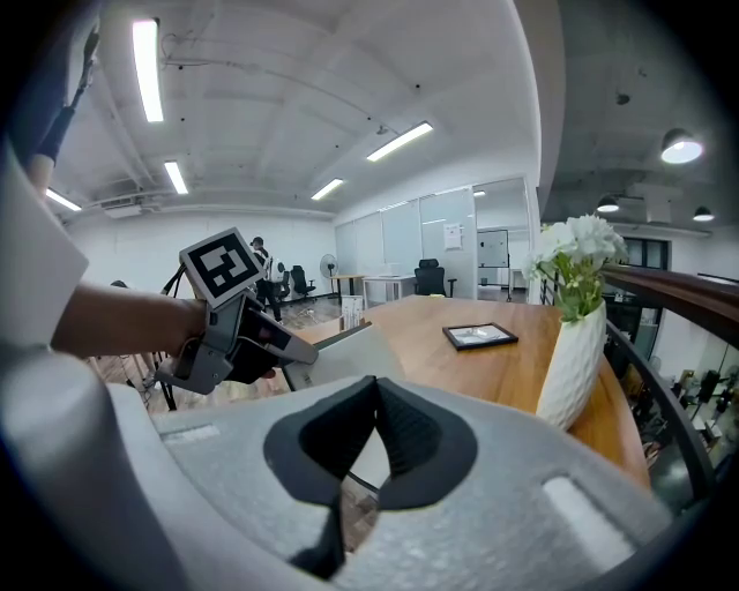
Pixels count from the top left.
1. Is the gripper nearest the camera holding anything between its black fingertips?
It doesn't seem to be
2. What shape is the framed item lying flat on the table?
The framed item is rectangular.
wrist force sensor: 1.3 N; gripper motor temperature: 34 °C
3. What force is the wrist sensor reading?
1.3 N
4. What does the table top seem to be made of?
Wood
5. So how far away from us is the spot at column 352, row 357 in this picture in m?
0.26 m.
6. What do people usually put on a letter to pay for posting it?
A postage stamp
7. What distance is the surface at column 276, row 236 from the camera at in m?
4.75 m.
